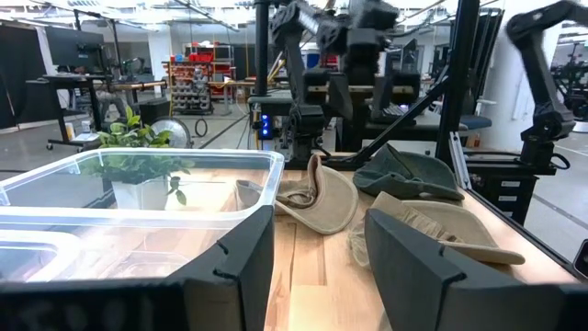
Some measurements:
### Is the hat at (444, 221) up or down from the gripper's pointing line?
Down.

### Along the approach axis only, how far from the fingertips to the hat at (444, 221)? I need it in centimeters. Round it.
Approx. 27cm.

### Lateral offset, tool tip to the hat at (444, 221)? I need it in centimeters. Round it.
20cm right.

